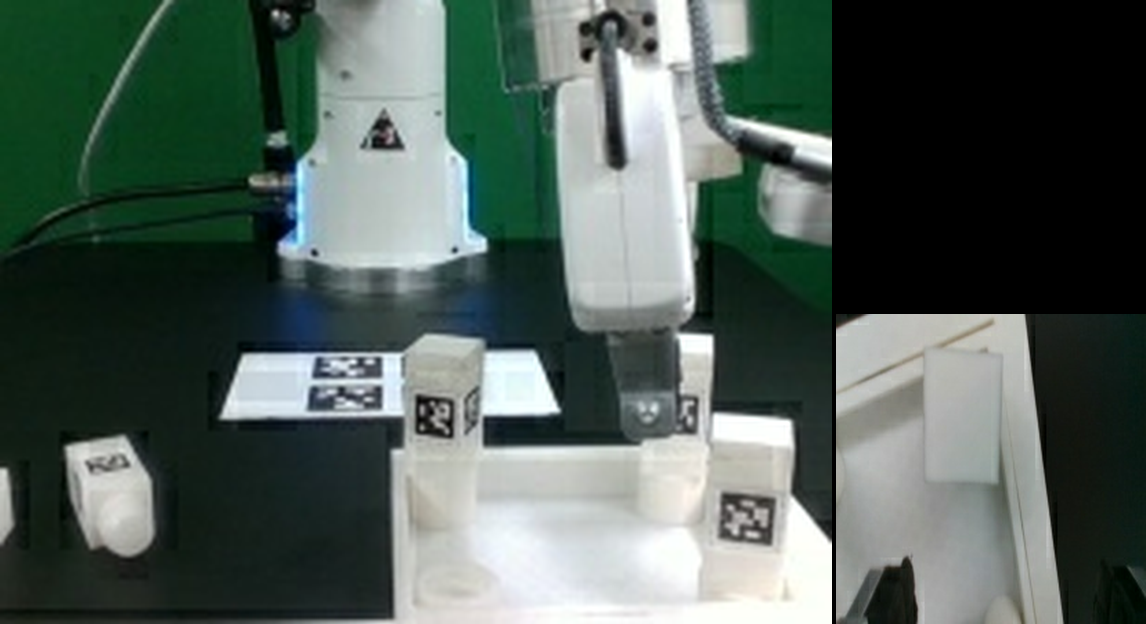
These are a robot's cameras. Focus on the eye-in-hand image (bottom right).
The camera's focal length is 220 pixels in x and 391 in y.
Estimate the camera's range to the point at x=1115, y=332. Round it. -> 18 cm
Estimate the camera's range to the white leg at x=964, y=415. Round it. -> 9 cm
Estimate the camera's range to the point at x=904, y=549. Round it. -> 18 cm
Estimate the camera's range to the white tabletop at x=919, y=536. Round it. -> 18 cm
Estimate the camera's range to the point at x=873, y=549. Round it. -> 18 cm
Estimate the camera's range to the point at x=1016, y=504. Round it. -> 16 cm
